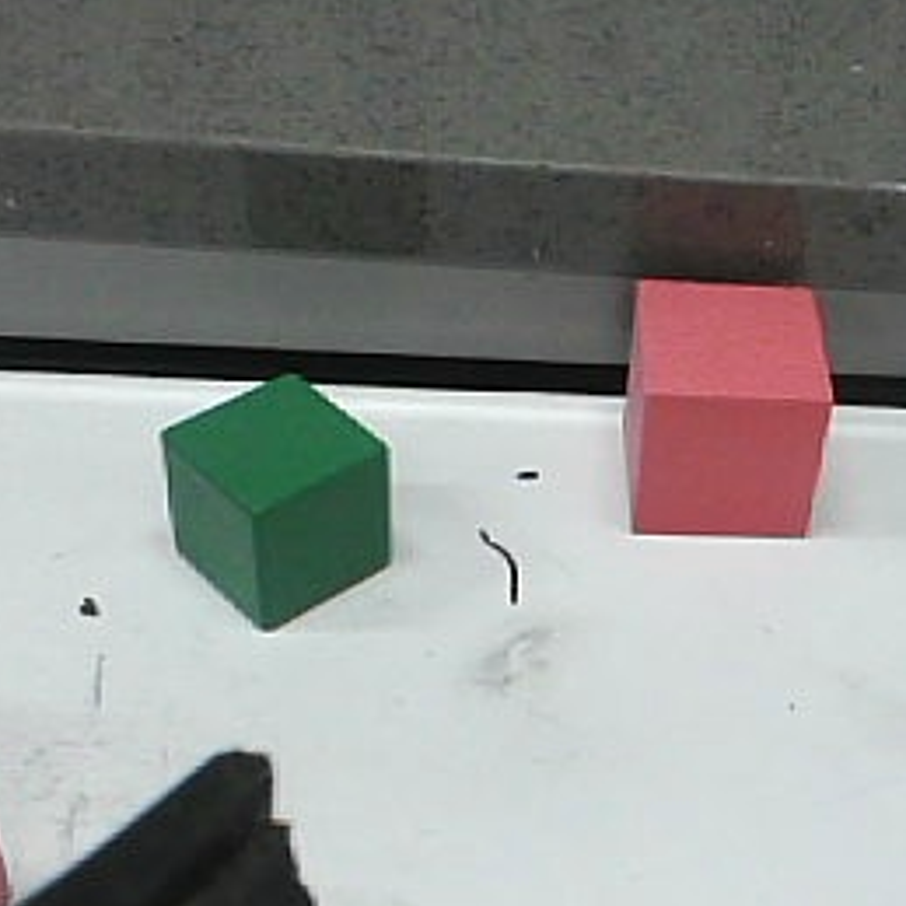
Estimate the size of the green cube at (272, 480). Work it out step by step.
True size ≈ 6.5 cm
Opposite edges: (230, 403), (334, 593)
Apparent size = √((334 - 230)² + (593 - 403)²) = 217 px
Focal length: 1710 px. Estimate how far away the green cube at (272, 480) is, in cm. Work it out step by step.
Distance from the camera = focal length × true size / apparent size = 1710 × 6.5 / 217 = 51.2 cm
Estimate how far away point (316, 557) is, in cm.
51.3
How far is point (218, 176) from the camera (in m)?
0.548
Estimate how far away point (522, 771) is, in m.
0.488
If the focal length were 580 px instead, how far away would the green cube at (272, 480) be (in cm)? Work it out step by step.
Distance from the camera = focal length × true size / apparent size = 580 × 6.5 / 217 = 17.4 cm
